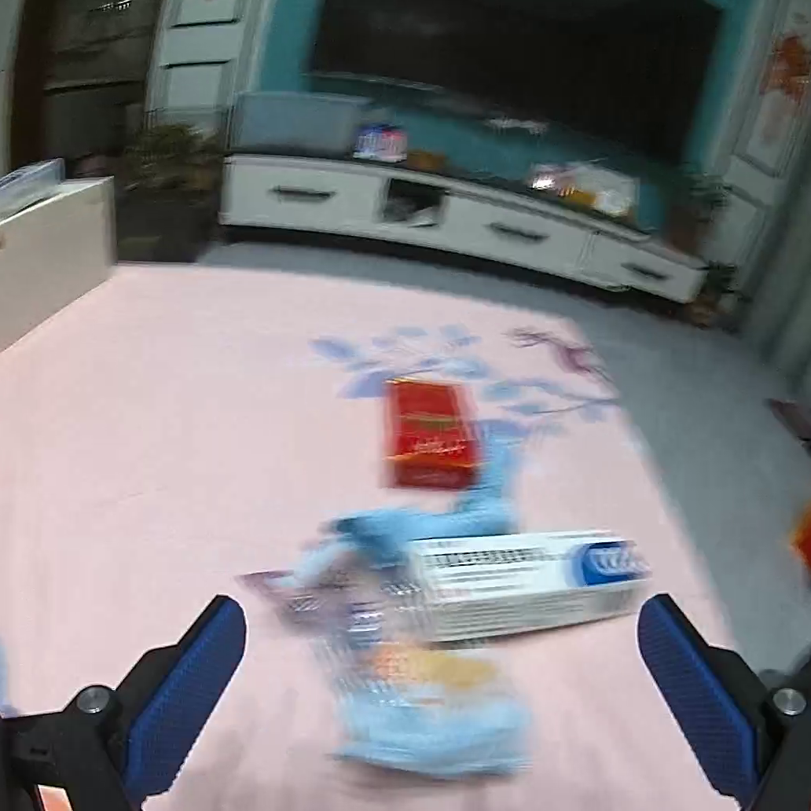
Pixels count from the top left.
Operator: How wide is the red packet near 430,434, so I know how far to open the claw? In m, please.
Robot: 0.060m
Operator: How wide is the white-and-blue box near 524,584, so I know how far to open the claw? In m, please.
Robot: 0.051m
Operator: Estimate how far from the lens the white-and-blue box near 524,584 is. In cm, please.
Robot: 22.2cm
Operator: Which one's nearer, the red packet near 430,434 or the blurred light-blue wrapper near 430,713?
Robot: The blurred light-blue wrapper
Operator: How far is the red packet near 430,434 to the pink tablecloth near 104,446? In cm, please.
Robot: 21.3cm
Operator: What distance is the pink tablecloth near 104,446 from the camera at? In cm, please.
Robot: 25.3cm
